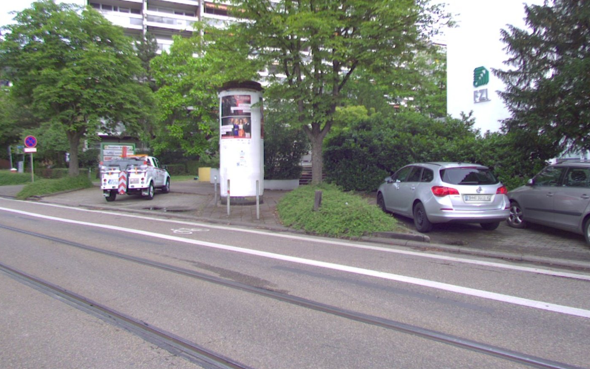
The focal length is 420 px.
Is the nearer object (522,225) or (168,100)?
(522,225)

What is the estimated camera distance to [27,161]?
1801 inches

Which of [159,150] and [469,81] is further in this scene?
[159,150]

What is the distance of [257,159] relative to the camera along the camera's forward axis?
14535mm

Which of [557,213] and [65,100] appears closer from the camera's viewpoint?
[557,213]

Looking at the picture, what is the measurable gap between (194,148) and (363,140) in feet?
83.3

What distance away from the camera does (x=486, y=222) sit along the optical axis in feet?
27.1

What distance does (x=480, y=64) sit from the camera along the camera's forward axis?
2346 cm

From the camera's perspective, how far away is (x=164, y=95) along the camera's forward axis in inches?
1334

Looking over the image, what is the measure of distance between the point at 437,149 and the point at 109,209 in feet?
39.9

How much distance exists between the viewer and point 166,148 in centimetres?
3578

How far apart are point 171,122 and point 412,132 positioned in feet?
77.6

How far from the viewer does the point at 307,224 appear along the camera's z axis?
9785 millimetres

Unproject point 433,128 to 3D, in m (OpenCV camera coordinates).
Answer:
(5.93, -2.31, 17.66)

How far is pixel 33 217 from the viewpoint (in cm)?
1341

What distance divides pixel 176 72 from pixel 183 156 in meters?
10.6

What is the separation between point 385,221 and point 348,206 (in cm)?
123

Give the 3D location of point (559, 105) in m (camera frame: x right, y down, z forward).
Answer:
(7.38, -2.15, 11.37)

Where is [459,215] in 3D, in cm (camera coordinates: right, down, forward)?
(322, 59, 816)

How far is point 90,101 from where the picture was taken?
22.6 metres

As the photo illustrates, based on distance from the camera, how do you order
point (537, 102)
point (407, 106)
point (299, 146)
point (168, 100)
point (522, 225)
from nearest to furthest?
point (522, 225)
point (537, 102)
point (299, 146)
point (168, 100)
point (407, 106)

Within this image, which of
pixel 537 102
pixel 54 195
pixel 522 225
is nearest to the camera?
pixel 522 225

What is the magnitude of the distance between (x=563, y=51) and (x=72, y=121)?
82.8 ft
